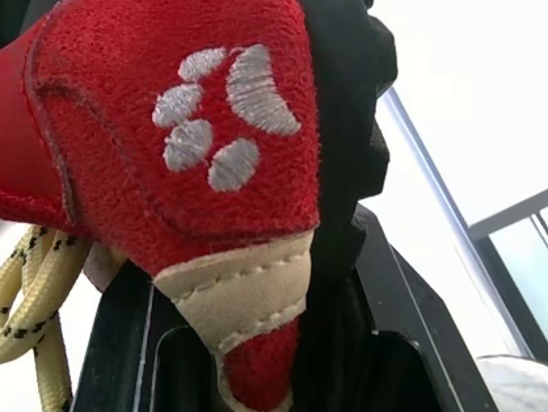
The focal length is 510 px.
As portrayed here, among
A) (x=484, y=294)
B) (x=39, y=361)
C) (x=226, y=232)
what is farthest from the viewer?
(x=484, y=294)

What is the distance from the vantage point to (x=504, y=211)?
41.24 inches

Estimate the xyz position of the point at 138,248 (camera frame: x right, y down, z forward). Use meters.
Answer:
(-0.016, 0.005, 0.061)

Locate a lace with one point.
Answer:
[32, 286]

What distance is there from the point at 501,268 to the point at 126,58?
44.24 inches

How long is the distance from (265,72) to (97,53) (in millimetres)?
20

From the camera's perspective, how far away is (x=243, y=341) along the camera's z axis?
63mm

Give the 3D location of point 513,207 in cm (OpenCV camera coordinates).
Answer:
(45.6, 0.1, 103.5)

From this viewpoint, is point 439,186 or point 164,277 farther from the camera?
point 439,186

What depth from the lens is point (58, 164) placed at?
6.2cm

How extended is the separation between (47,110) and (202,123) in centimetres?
2.1

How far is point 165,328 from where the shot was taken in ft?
0.220

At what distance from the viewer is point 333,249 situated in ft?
0.224

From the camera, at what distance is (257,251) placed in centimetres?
6.0

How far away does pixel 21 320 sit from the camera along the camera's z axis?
76mm

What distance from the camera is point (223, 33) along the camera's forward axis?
2.31 inches

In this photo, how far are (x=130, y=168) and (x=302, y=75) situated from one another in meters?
0.023

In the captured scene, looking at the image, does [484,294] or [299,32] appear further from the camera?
[484,294]
